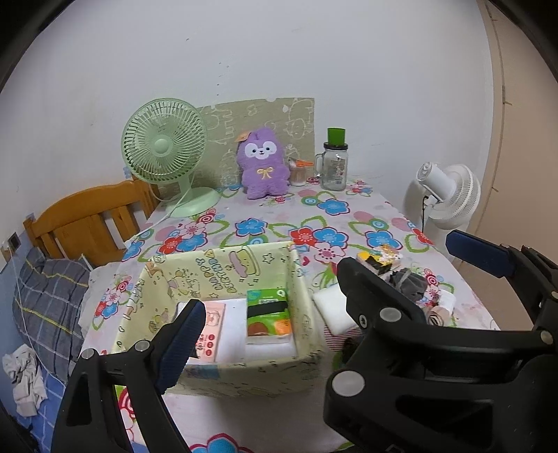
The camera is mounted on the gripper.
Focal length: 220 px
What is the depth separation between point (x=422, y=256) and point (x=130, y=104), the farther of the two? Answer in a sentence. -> Point (x=130, y=104) is farther from the camera than point (x=422, y=256) by 97 millimeters.
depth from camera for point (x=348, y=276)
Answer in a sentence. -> As far as I can tell, point (x=348, y=276) is 92 millimeters from the camera.
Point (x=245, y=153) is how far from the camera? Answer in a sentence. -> From the viewpoint of this photo, point (x=245, y=153) is 570 millimeters away.
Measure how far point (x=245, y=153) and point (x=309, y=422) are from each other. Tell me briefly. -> Going straight from point (x=245, y=153) to point (x=309, y=422) covers 615 millimeters.
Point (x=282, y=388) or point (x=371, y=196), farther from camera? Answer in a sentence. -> Of point (x=282, y=388) and point (x=371, y=196), the more remote from the camera is point (x=371, y=196).
